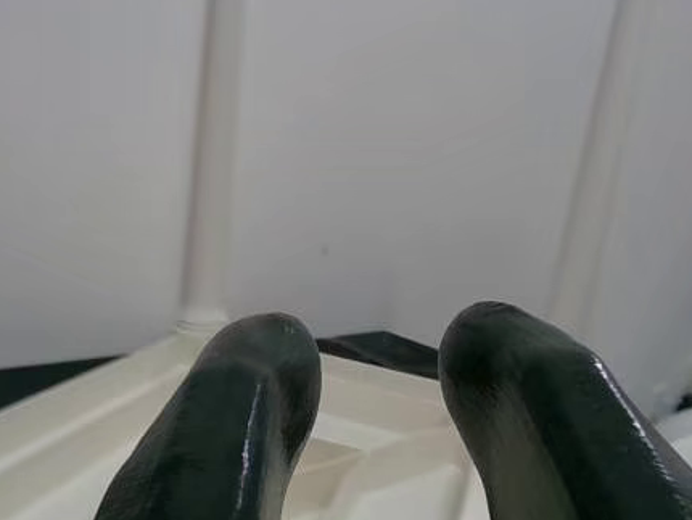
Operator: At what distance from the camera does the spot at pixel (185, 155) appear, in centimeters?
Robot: Approximately 56.0 cm.
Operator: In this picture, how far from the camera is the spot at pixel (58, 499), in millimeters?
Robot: Approximately 336 mm.
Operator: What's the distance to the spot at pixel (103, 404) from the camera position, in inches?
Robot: Approximately 17.1 in.
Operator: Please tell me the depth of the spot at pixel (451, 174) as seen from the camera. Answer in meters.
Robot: Approximately 0.818 m.
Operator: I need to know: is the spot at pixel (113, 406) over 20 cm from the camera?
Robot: Yep.
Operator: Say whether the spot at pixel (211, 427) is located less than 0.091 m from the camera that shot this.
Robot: Yep.
